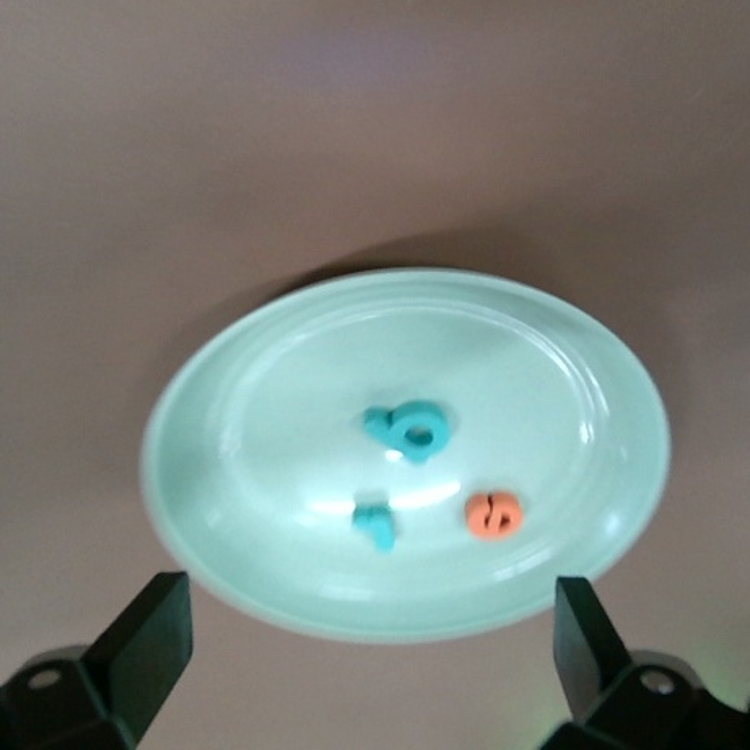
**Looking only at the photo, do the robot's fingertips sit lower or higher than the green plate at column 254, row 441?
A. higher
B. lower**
B. lower

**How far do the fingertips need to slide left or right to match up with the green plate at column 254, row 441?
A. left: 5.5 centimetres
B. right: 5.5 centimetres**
A. left: 5.5 centimetres

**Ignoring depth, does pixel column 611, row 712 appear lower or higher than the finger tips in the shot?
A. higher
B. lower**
B. lower

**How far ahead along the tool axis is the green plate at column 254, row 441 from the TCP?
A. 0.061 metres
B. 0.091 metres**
B. 0.091 metres

